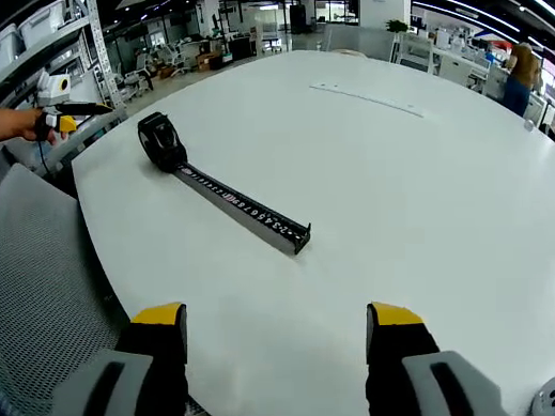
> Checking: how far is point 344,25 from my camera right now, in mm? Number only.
924
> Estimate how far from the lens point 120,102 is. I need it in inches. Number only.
33.0
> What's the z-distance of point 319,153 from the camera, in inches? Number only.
12.7
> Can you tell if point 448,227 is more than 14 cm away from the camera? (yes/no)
yes
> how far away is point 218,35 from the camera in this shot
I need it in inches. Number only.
143.0
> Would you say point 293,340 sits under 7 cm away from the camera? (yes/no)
no
